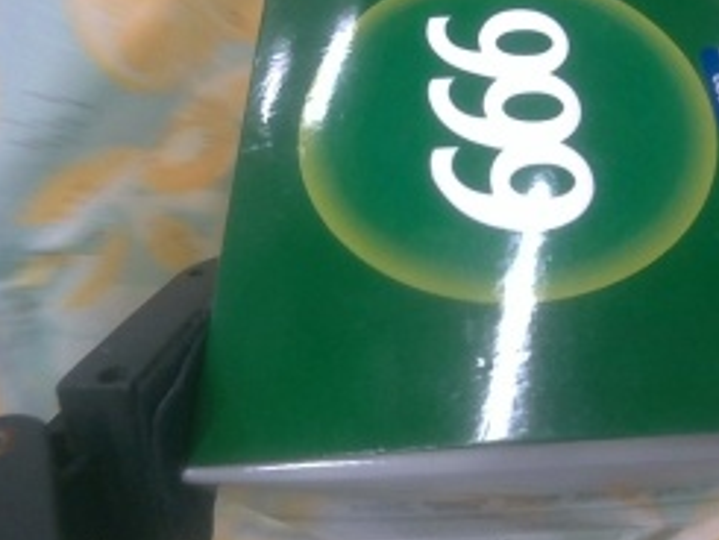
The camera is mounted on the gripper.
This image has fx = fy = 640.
1. How far away does the spot at 544,230 sit from the point where this was shot, in centimeters?
6.5
2. Let me know the depth of the spot at 658,262. (in centimeters)
6.2
3. If I drew a straight line from the spot at 83,456 to the spot at 544,230, how long would it be, in centimeters?
5.1
4. I want to know how far the spot at 608,247 is from the camera. (in centimeters)
6.3
5. Need depth of the spot at 661,101 from the camera. (in centimeters)
6.9
6. Tell me how far it is between the spot at 658,262 and the spot at 661,101. (in centimeters)
2.1
7. Where along the depth axis is the spot at 556,341, counting from the camera, in centimeters?
6.0
